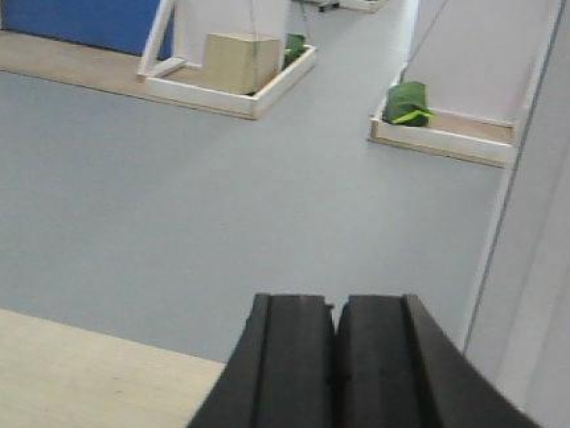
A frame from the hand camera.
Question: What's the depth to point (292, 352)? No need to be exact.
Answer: Approximately 0.10 m

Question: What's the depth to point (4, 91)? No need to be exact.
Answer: Approximately 2.90 m

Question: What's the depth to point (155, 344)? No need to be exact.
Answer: Approximately 1.51 m

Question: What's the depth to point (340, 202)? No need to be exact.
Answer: Approximately 2.24 m

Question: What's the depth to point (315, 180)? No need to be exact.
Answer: Approximately 2.38 m

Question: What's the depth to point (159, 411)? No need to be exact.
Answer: Approximately 1.33 m

